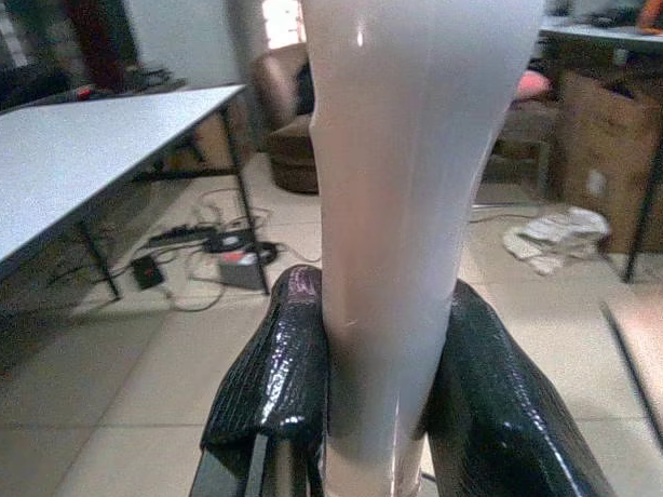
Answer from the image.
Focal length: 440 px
How much larger is the depth of the surface at 77,215 than that of the surface at 454,250? Approx. 506 mm
Please verify whether the lens is less than 100 mm from the surface at 370,413. (Y/N) Y
how far away is the surface at 411,299 from the camera in this shot Approx. 62 mm
